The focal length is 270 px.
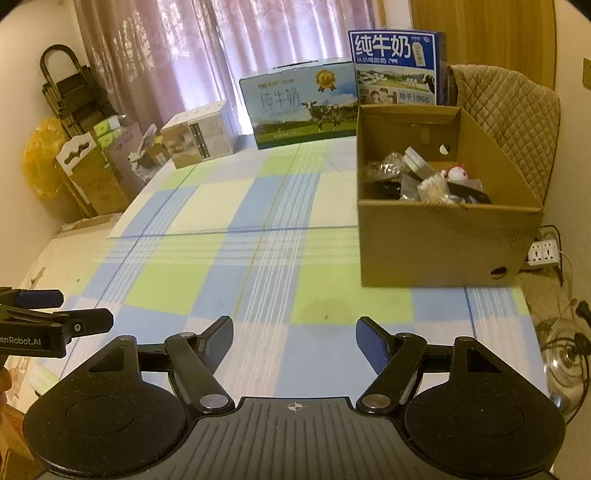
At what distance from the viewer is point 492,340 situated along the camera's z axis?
0.248m

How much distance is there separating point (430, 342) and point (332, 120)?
563mm

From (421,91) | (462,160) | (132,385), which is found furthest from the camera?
(421,91)

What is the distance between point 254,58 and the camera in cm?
126.2

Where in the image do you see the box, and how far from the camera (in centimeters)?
[443,236], 25.5 centimeters

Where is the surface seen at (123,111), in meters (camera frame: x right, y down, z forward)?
(-1.241, -1.049, 1.530)

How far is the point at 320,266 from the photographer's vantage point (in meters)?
0.383

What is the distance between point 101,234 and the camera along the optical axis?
1.125m

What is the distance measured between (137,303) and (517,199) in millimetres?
572

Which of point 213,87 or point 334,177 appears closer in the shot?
point 334,177

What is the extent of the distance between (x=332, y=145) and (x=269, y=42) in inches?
42.80

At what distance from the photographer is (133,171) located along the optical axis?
1.190 m

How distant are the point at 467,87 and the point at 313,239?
1.951ft

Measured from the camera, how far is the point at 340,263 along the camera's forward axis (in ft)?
1.245

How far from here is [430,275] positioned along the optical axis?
302 mm

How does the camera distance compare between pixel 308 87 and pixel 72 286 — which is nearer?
pixel 308 87

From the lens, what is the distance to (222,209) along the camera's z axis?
0.531 meters

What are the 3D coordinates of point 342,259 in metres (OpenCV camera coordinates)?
(0.068, 0.005, 0.384)
